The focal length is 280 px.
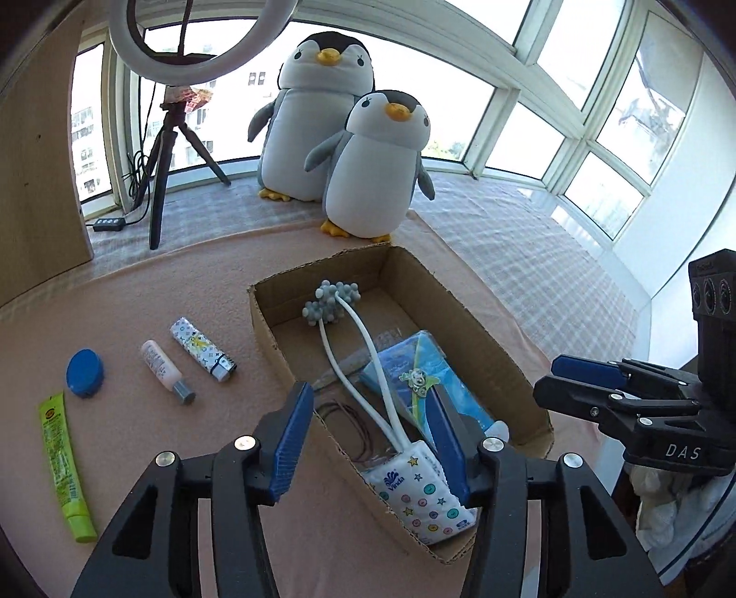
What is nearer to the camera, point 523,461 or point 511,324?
point 523,461

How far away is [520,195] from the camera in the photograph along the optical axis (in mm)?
848

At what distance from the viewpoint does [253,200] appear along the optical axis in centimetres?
40.6

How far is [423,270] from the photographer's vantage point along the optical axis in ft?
0.95

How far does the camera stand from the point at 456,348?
28.4cm

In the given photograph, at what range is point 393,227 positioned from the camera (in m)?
0.39

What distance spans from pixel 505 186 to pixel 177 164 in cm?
96.3

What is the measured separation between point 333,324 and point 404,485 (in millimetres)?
173

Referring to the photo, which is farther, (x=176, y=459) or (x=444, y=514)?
(x=444, y=514)

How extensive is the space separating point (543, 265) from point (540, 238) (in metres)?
0.15

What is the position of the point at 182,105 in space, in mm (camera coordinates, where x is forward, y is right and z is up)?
(230, -242, 271)

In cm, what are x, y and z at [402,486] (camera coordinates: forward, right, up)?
(16.7, 2.2, -11.7)

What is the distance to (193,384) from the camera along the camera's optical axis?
21.4cm

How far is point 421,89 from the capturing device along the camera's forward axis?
1.661ft

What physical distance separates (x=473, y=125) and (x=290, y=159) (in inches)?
24.59

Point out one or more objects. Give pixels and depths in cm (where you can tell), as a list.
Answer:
- blue round tin [85, 373]
- tripod [161, 152]: 24.8 cm
- blue packet [396, 364]: 23.3 cm
- open cardboard box [460, 318]: 27.2 cm
- white two-stemmed massager [350, 341]: 28.1 cm
- patterned tissue pack [421, 497]: 16.0 cm

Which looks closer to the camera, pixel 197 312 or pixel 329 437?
pixel 329 437

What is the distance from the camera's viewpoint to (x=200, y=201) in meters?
0.38
